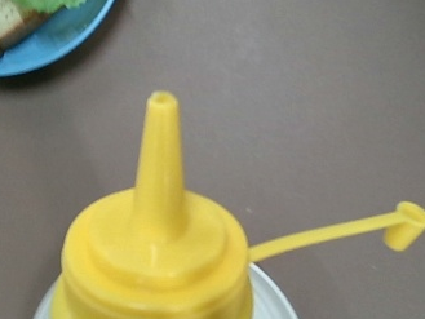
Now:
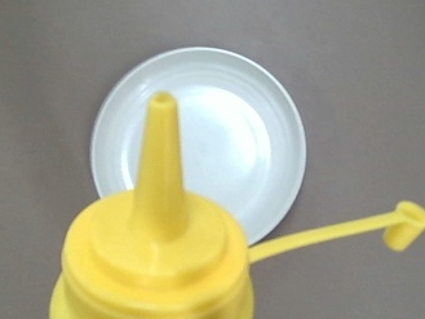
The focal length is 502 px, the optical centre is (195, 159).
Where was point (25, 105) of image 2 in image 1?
out of view
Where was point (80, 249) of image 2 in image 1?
on the gripper
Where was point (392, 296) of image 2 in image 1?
out of view
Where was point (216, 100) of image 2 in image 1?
hidden
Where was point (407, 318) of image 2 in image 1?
out of view
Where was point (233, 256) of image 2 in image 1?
moved
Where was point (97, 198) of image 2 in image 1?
out of view
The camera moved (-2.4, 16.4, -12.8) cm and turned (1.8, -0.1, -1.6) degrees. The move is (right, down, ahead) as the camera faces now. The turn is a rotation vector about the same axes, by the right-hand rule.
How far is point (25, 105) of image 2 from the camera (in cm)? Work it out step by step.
In image 1: out of view, so can't triangulate
Estimated depth ≈ 51.1 cm
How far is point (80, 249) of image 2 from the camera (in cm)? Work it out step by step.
In image 1: it moves with the camera, so can't triangulate
Estimated depth ≈ 9.7 cm
